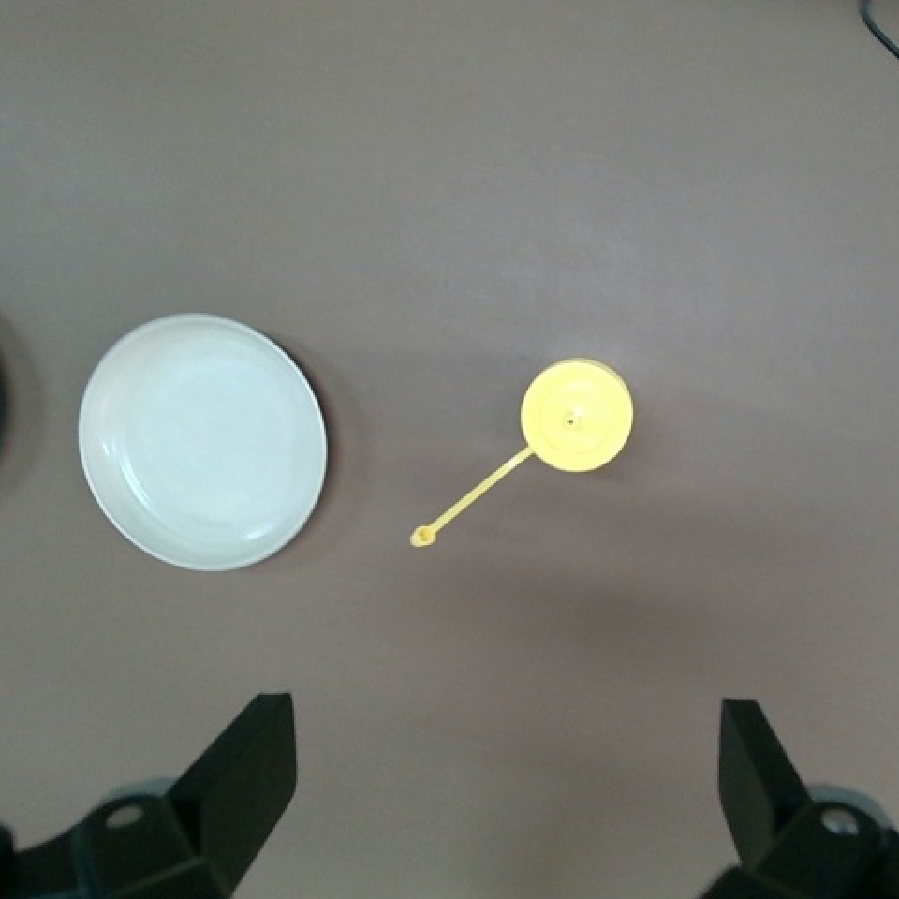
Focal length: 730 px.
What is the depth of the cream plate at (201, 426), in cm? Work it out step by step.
Actual size ~ 20.0 cm
Edge pixels: (202, 315), (202, 570)
Apparent size = 570 - 315 = 255 px
Depth = focal length * actual size / apparent size = 730 * 20.0 / 255 = 57.3 cm
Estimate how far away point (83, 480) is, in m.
0.593
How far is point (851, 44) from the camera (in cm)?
52.2
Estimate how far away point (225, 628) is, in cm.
60.1
